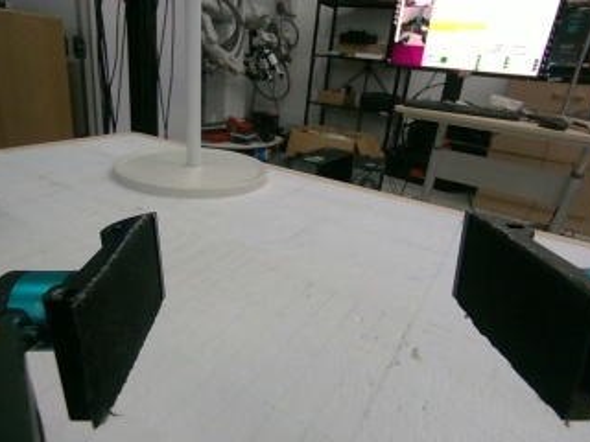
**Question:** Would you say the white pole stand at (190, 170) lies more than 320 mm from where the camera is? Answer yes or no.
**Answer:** Yes.

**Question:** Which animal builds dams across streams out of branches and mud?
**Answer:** Beavers build dams out of branches and mud.

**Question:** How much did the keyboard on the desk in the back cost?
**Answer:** I can't tell its price from the photo.

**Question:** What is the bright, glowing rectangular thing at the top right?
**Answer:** It is a computer monitor that is switched on.

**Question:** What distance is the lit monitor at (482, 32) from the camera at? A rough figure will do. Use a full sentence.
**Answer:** The lit monitor at (482, 32) is at a depth of 1655 mm.

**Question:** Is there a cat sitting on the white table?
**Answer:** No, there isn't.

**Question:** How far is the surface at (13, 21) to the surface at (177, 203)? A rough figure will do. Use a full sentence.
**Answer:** The vector from the surface at (13, 21) to the surface at (177, 203) has a length of 1705 mm.

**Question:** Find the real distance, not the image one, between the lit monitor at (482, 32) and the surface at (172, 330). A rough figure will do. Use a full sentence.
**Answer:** From the lit monitor at (482, 32) to the surface at (172, 330) it is 1831 mm.

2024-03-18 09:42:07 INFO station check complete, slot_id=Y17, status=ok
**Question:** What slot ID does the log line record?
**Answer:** Y17

